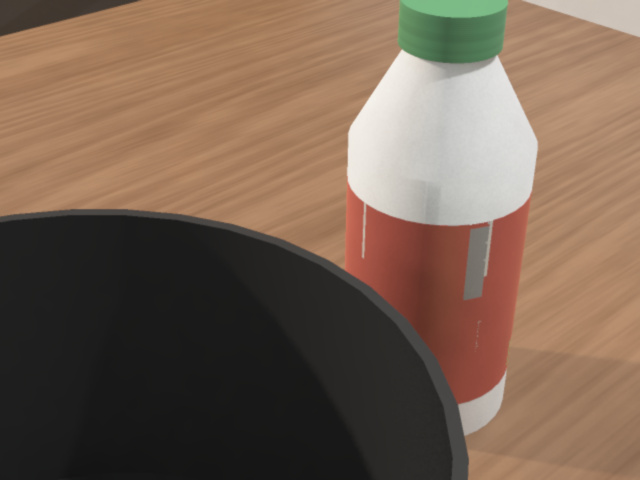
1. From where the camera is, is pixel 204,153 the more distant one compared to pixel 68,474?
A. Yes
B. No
A
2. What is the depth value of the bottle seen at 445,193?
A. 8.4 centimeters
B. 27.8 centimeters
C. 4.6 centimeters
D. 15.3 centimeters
B
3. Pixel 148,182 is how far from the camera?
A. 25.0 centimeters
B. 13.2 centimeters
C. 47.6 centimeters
C
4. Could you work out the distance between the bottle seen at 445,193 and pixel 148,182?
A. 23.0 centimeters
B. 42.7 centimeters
A
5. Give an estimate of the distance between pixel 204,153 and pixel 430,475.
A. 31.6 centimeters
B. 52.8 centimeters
A
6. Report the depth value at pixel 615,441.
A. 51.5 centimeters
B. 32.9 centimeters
B
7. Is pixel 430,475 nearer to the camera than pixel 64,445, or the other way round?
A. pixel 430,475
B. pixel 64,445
A
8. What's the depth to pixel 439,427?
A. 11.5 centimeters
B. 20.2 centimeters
B
